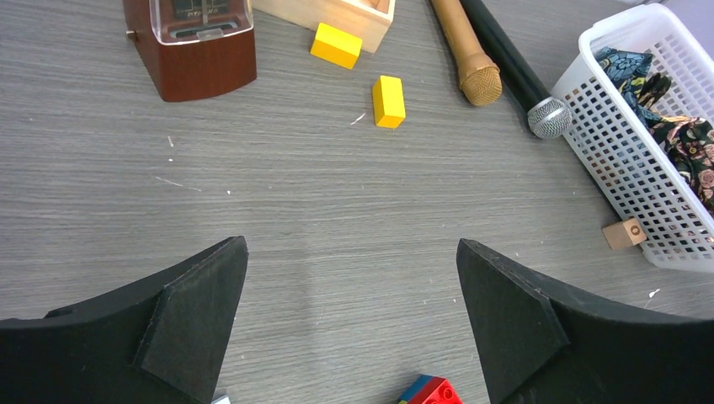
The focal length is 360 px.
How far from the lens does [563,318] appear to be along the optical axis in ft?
0.25

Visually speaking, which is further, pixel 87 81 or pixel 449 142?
pixel 449 142

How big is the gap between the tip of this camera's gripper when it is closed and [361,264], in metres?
0.20

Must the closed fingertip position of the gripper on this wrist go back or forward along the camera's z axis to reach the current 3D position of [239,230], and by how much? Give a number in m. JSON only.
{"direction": "forward", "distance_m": 0.165}

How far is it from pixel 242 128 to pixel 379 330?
0.746 ft

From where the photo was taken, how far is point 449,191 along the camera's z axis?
40.8cm

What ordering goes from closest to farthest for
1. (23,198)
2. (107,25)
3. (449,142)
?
(23,198) < (107,25) < (449,142)

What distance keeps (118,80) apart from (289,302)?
0.812 feet

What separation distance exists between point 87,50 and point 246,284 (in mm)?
250

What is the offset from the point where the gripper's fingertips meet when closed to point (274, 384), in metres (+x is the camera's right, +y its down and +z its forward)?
(-0.061, 0.124, 0.135)

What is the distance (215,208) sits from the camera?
31.3cm

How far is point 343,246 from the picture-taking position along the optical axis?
1.124ft

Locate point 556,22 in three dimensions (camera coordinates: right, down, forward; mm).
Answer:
(337, -305, 608)

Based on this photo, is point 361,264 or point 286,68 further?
point 286,68

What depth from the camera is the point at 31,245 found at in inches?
10.20

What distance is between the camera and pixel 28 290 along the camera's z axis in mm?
250

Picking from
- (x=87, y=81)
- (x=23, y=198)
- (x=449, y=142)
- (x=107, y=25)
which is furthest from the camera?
(x=449, y=142)

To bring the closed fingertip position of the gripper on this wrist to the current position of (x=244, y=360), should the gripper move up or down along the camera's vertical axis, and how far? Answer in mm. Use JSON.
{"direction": "down", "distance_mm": 105}

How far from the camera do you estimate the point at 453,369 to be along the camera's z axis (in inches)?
13.40

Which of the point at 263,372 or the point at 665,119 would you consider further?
the point at 665,119

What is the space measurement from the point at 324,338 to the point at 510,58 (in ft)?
1.37

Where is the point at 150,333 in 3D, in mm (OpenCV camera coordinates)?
(-46, 29, 80)

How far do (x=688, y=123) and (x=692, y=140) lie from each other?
2.4 cm

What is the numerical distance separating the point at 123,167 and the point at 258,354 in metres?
0.19

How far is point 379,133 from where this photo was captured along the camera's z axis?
400 mm

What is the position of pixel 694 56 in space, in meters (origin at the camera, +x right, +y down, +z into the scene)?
(0.488, -0.211, 0.523)

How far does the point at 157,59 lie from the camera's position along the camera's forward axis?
0.29m
